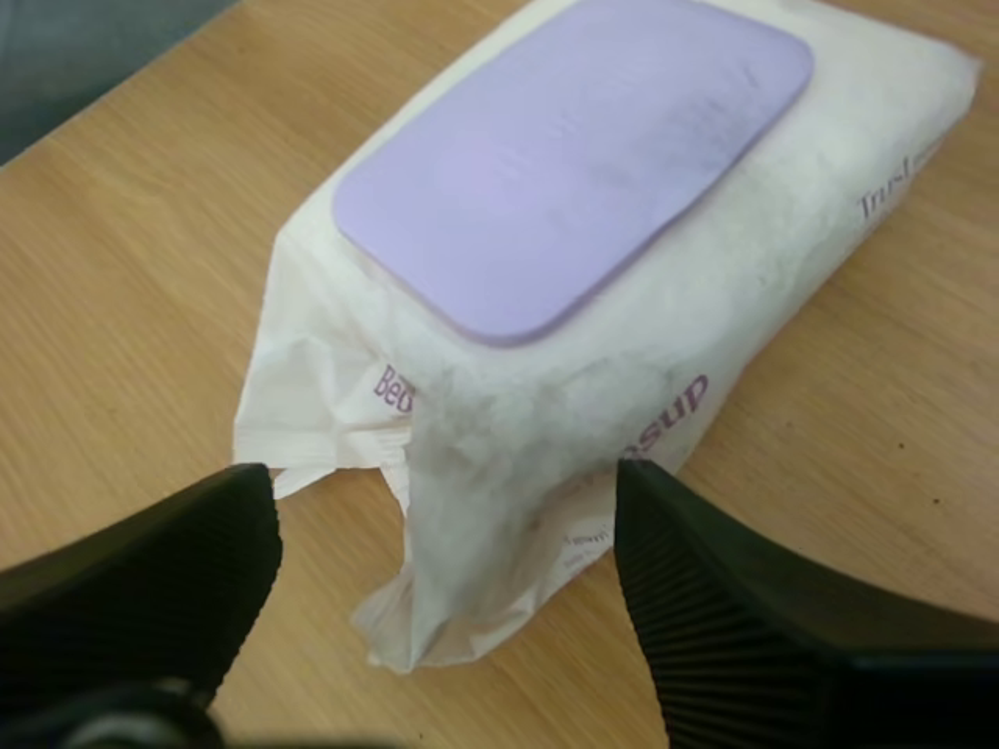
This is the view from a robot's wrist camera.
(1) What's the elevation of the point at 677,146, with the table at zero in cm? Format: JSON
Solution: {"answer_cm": 7.3}
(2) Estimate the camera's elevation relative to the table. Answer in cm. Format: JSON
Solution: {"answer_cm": 17.6}
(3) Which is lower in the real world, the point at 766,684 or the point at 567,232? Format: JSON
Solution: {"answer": "point at 567,232"}
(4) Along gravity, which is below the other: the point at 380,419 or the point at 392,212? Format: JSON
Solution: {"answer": "point at 380,419"}
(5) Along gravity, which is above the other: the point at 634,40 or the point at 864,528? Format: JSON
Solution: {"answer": "point at 634,40"}
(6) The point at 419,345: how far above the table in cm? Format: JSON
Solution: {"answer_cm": 6.8}
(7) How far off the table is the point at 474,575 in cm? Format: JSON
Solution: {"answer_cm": 5.2}
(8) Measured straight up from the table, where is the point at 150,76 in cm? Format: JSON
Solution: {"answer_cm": 0.0}
